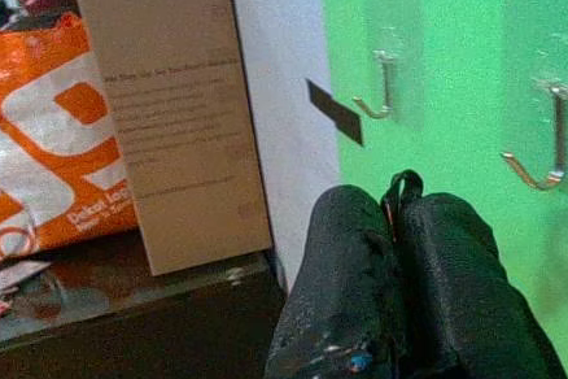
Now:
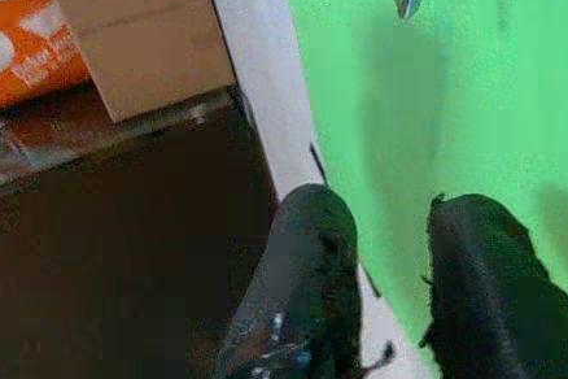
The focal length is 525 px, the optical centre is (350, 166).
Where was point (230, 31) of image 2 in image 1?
[273, 205]
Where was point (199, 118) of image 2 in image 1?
[234, 280]
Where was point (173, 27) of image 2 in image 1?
[222, 196]
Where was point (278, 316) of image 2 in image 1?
on the gripper
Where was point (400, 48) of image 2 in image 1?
hidden
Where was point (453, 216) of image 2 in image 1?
on the gripper
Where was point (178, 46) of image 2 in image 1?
[224, 212]
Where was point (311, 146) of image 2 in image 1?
hidden
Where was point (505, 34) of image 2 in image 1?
hidden
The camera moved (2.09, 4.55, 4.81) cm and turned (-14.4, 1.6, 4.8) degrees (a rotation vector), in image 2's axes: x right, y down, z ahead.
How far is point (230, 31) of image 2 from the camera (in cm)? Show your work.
Same point in image 1: (273, 205)
Lens distortion: small
Corrected for the turn = (273, 205) rotated by (14.4, -1.6, -4.8) degrees = (255, 79)
Shift in y = 79 - 31 = 48 px
Pixels from centre = 79 - 166 = -87 px
Depth = (focal length * move down - pixels from centre * move ahead) / shift = (525 * 4.55 - (-87) * 4.81) / 48 = (2388.75 - (-418.47)) / 48 = 2807.22 / 48 = 58.5 cm
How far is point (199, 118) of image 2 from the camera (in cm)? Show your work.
Same point in image 1: (234, 280)
Lens distortion: small
Corrected for the turn = (234, 280) rotated by (14.4, -1.6, -4.8) degrees = (226, 156)
Shift in y = 156 - 118 = 38 px
Pixels from centre = 156 - 166 = -10 px
Depth = (focal length * move down - pixels from centre * move ahead) / shift = (525 * 4.55 - (-10) * 4.81) / 38 = (2388.75 - (-48.1)) / 38 = 2436.85 / 38 = 64.1 cm
